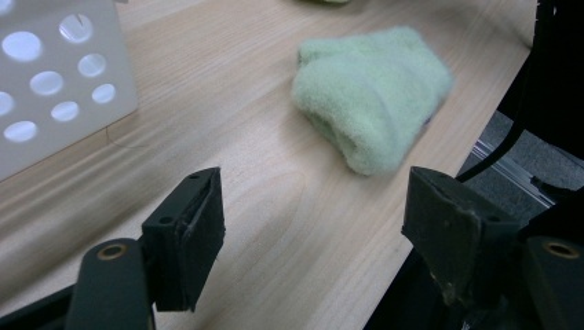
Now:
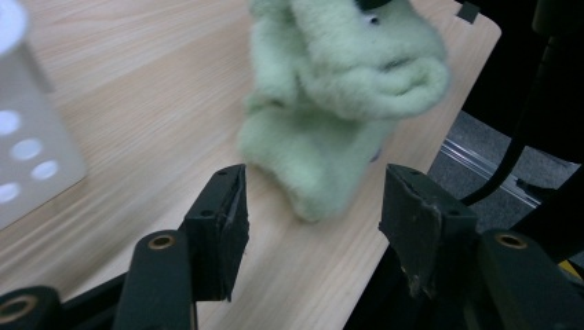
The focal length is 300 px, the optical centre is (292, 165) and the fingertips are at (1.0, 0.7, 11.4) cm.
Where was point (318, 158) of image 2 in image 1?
[381, 109]
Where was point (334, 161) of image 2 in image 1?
[393, 115]
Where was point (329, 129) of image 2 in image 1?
[390, 84]
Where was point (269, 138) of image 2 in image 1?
[330, 84]
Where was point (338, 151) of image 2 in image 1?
[397, 107]
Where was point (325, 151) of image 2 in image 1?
[386, 104]
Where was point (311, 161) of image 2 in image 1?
[374, 111]
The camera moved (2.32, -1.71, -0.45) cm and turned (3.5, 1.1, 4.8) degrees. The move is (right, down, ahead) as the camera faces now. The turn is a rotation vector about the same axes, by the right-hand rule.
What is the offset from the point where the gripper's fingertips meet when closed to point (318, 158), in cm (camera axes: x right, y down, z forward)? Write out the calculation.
Match in image 1: (381, 109)
Lens distortion: small
Without the rotation = (381, 109) rotated by (-3.5, -1.1, -4.8) degrees = (370, 121)
Disparity in x = 370 - 318 = 52 px
Pixels from centre = 370 - 292 = 78 px
Depth = (focal length * move right - pixels from centre * move ahead) / disparity = (300 * 2.32 - 78 * (-0.45)) / 52 = (696 - (-35.1)) / 52 = 731.1 / 52 = 14.1 cm
Right of the camera = (x - centre x) * depth / focal length = (318 - 292) * 14.1 / 300 = 1.2 cm
Down from the camera = (y - centre y) * depth / focal length = (158 - 165) * 14.1 / 300 = -0.3 cm
Offset = (right, down, depth) - fingertips = (1.2, -0.3, 14.1) - (1.0, 0.7, 11.4) = (0.2, -1.0, 2.7) cm
Between the fingers? no
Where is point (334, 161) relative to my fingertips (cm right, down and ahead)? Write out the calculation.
Match in image 1: (393, 115)
Lens distortion: small
Without the rotation = (393, 115) rotated by (-3.5, -1.1, -4.8) degrees = (382, 126)
Disparity in x = 382 - 334 = 48 px
Pixels from centre = 382 - 292 = 90 px
Depth = (focal length * move right - pixels from centre * move ahead) / disparity = (300 * 2.32 - 90 * (-0.45)) / 48 = (696 - (-40.5)) / 48 = 736.5 / 48 = 15.3 cm
Right of the camera = (x - centre x) * depth / focal length = (334 - 292) * 15.3 / 300 = 2.1 cm
Down from the camera = (y - centre y) * depth / focal length = (161 - 165) * 15.3 / 300 = -0.2 cm
Offset = (right, down, depth) - fingertips = (2.1, -0.2, 15.3) - (1.0, 0.7, 11.4) = (1.1, -0.9, 3.9) cm
Between the fingers? no
